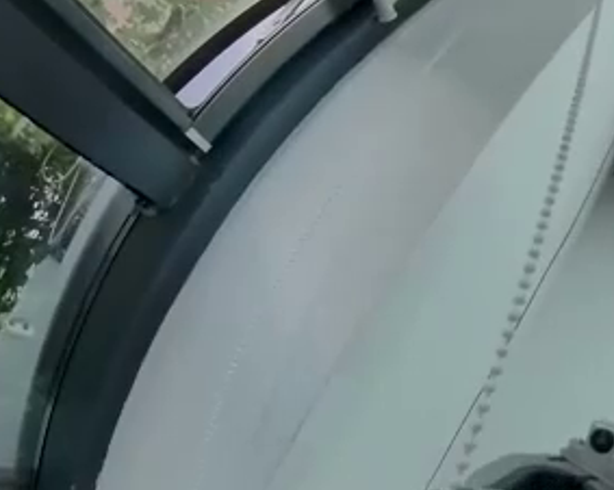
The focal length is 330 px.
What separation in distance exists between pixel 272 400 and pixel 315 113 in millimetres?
322

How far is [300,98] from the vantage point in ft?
1.341

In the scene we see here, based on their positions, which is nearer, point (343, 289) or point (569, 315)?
point (343, 289)

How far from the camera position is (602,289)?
1.255 meters

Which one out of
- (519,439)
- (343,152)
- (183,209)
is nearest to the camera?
(343,152)

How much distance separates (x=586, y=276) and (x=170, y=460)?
6.309 feet

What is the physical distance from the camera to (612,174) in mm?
1500

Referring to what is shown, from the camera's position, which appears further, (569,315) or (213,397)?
(569,315)

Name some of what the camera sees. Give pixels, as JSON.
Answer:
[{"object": "bead chain", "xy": [510, 330]}]

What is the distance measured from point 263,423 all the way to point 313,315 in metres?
0.097

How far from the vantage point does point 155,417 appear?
33.7cm

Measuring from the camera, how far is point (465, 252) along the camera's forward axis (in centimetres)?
31.6

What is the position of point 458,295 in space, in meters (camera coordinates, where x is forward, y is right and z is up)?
(0.354, 0.173, -0.055)

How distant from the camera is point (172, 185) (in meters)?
0.412

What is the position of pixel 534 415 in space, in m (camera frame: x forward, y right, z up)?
(1.173, 1.063, -0.813)

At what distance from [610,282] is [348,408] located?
1821mm

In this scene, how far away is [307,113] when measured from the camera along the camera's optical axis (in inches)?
16.61

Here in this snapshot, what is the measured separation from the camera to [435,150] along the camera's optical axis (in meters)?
0.283
